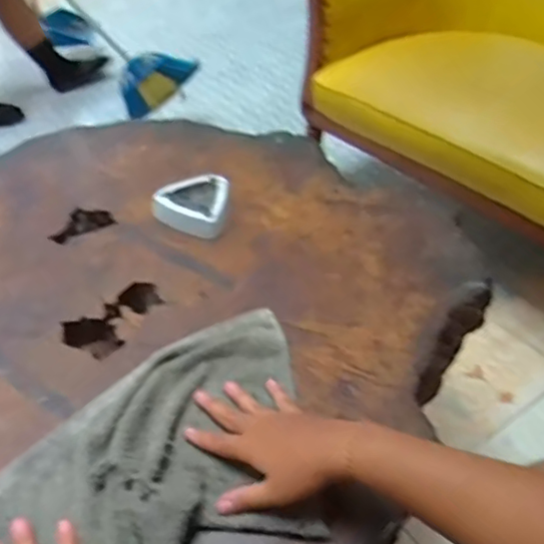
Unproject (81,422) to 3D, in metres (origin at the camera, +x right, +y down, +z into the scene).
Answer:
(-0.207, 0.163, 0.670)

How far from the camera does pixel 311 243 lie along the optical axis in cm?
87.5

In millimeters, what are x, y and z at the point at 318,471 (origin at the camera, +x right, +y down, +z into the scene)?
(41, 174, 546)

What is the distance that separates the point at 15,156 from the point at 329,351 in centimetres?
69.9

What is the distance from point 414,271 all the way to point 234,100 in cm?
169.8

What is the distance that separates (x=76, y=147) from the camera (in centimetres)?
109.6

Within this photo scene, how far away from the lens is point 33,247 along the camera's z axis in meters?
0.878

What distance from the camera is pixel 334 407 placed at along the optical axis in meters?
0.685

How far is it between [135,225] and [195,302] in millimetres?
192

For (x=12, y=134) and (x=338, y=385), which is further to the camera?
(x=12, y=134)

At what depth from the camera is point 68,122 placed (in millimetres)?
2310

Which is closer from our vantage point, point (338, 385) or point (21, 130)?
point (338, 385)

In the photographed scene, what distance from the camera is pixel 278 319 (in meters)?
0.780

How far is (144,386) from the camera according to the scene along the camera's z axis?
2.241 feet

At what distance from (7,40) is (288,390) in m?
2.062

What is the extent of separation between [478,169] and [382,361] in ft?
2.244

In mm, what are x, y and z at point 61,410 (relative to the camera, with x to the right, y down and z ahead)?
(-235, 155, 689)

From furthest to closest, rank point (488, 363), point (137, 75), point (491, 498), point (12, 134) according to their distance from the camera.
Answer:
1. point (12, 134)
2. point (137, 75)
3. point (488, 363)
4. point (491, 498)

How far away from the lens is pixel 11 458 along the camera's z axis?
639mm

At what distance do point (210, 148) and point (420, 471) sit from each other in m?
0.698

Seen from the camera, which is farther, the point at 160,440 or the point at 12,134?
the point at 12,134

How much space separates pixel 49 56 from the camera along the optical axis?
7.782 ft

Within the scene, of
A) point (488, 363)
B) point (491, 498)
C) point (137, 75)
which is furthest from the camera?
point (137, 75)
